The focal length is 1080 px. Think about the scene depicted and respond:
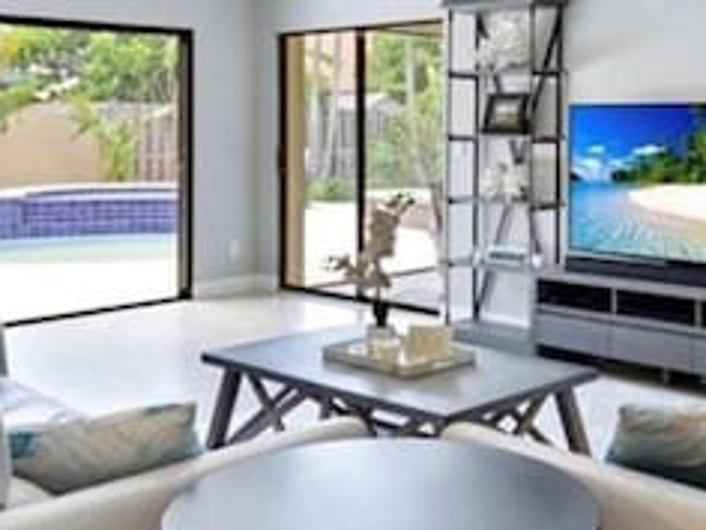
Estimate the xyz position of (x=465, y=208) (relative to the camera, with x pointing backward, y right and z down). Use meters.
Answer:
(-6.73, 0.71, -0.36)

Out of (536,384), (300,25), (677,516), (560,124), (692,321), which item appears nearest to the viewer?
(677,516)

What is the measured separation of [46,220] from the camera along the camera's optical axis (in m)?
8.91

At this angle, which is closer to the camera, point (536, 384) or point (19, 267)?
point (536, 384)

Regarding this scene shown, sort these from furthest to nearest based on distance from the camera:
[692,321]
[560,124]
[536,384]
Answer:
[560,124], [692,321], [536,384]

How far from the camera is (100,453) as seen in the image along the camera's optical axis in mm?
2229

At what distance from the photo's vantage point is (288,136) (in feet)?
27.3

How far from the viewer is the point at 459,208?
6.78 meters

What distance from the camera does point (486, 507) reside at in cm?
191

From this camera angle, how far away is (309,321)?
722 centimetres

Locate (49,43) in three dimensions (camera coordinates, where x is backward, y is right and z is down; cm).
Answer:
(-785, -208, -154)

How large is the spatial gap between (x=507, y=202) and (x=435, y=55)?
66.8 inches

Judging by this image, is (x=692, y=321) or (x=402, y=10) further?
(x=402, y=10)

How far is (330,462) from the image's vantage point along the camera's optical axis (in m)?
2.20

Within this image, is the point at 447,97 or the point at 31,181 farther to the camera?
the point at 31,181

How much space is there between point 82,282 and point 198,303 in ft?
3.48

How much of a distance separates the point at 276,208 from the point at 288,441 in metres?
6.08

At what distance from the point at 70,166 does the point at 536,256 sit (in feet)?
13.3

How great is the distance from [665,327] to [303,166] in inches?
153

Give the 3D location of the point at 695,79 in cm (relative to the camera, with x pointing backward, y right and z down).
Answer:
(-542, 178, -96)

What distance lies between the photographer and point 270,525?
1.88m

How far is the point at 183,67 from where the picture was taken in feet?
26.3

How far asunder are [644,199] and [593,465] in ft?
11.8
